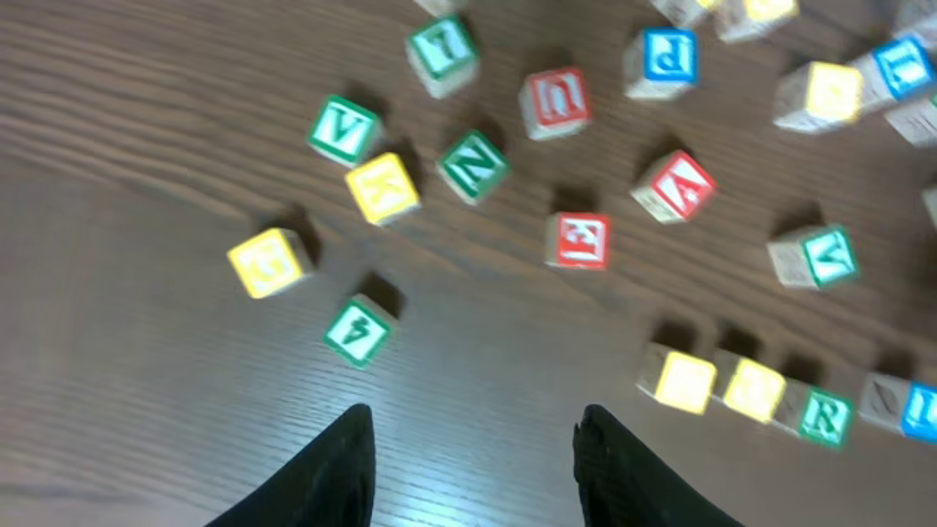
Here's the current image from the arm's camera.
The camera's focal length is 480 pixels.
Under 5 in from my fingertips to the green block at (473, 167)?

No

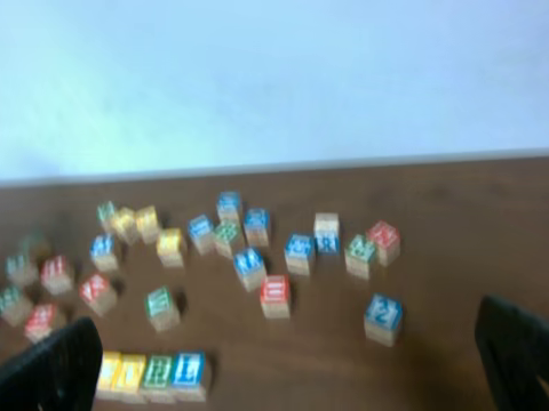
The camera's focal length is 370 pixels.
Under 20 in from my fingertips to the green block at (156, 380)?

Yes

